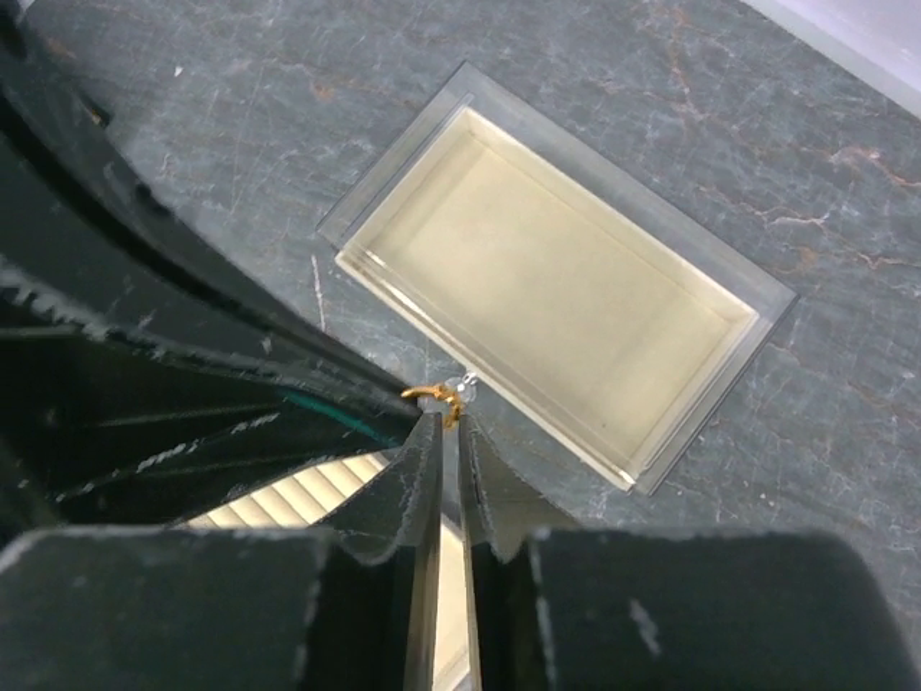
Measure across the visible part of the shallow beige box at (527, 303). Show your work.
Actual span ≈ 14.3 cm
Edge pixels: (477, 372), (622, 175)
Span in the image = √((622 − 477)² + (372 − 175)²) = 245 px
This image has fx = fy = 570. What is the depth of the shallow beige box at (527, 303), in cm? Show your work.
Distance from the camera = focal length × actual span ÷ span in the image = 570 × 14.3 ÷ 245 = 33.3 cm
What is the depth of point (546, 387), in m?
0.359
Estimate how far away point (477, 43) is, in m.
0.445
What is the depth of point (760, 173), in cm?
41.3
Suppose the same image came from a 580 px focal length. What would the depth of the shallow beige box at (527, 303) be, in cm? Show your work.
Distance from the camera = focal length × actual span ÷ span in the image = 580 × 14.3 ÷ 245 = 33.9 cm
